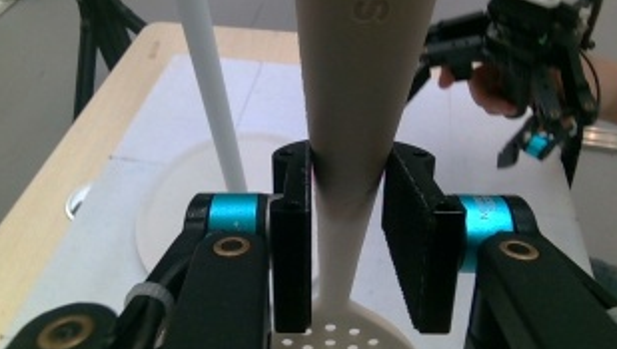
Operator: What's the distance to the spot at (x=490, y=280) from the camera position? Roughly is fine. Don't use digits.
Robot: Sixty-nine millimetres
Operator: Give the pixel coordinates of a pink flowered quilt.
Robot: Not in this picture
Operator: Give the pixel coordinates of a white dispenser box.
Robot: Can't see any white dispenser box
Operator: Does this frame include the handle?
Robot: Yes
Operator: Find the distance between the spot at (x=514, y=6) and the spot at (x=518, y=10). Roughly is fine. Don't use digits.
Robot: Four millimetres
